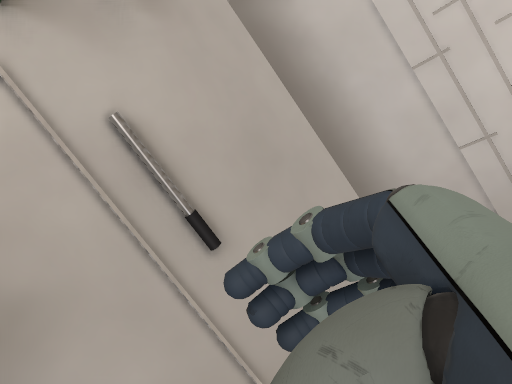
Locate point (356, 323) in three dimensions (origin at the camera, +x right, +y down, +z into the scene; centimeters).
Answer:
(1.7, 2.2, 8.0)

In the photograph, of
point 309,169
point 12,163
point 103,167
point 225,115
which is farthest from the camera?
point 309,169

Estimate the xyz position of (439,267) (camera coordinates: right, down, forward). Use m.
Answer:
(0.033, 0.013, 0.084)

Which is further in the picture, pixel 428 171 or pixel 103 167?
pixel 428 171

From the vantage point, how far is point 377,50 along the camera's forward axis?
3.521 ft

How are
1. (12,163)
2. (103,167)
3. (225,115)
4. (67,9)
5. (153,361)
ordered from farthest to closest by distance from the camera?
(225,115)
(67,9)
(103,167)
(153,361)
(12,163)

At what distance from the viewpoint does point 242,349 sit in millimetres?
429

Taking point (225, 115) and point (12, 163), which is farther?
point (225, 115)

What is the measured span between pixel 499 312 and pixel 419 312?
0.042ft

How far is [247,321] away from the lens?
446 millimetres

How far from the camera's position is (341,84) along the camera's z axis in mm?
1150

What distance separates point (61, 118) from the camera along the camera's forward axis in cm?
37.6

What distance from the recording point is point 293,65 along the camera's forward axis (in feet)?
3.855

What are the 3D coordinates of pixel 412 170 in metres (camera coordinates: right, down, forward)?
(0.395, -0.054, 1.192)

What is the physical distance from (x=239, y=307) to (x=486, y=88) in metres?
0.829

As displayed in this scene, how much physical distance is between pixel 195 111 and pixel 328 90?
0.736 m

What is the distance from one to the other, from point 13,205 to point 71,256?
5.3cm

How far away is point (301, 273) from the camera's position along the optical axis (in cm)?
16.6

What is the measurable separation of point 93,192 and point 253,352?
0.205 metres

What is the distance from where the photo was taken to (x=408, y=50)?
1.035 metres

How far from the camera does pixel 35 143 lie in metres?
0.352

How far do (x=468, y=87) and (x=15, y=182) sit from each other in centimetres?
96.2

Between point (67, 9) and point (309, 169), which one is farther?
point (309, 169)
